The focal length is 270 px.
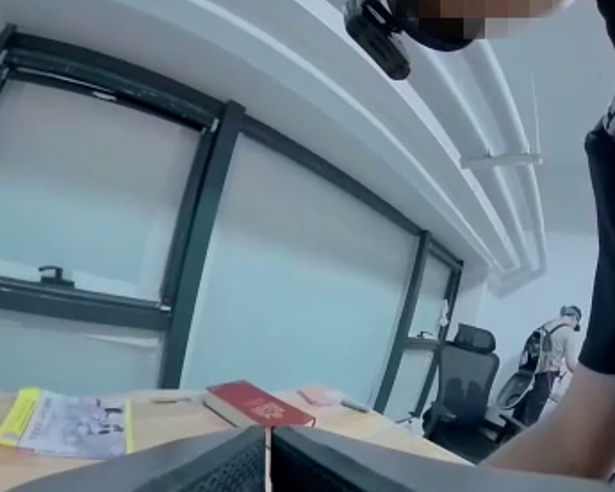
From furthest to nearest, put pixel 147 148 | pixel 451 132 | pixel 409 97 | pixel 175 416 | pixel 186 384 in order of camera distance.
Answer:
pixel 451 132 → pixel 409 97 → pixel 186 384 → pixel 147 148 → pixel 175 416

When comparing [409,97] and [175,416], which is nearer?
[175,416]

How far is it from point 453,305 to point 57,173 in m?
3.37

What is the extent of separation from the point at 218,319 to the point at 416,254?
5.651ft

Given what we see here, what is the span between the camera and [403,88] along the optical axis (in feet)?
3.67

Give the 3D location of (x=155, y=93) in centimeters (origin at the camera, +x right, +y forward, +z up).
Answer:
(-53.3, 86.2, 58.9)

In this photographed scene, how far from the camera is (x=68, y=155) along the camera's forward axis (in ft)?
2.37

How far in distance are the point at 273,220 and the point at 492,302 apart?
3317 mm

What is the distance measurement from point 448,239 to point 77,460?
2.70m

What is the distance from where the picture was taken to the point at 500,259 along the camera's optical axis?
3.08 metres

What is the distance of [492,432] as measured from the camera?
1.59 metres

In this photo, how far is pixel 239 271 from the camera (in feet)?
3.92

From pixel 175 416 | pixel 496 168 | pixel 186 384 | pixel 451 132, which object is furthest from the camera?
pixel 496 168

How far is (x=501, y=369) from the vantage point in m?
3.00

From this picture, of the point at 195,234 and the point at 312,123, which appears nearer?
the point at 195,234

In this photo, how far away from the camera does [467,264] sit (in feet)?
9.45

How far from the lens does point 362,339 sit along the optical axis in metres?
1.83

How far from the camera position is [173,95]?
91.7 centimetres

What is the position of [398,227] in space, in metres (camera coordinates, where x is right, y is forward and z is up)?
(0.684, 2.040, 0.150)

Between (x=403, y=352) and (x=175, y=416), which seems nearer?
(x=175, y=416)

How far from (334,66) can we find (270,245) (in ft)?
2.74

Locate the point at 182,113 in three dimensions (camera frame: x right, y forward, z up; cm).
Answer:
(-45.5, 93.4, 52.5)

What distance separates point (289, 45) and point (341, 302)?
4.433 feet
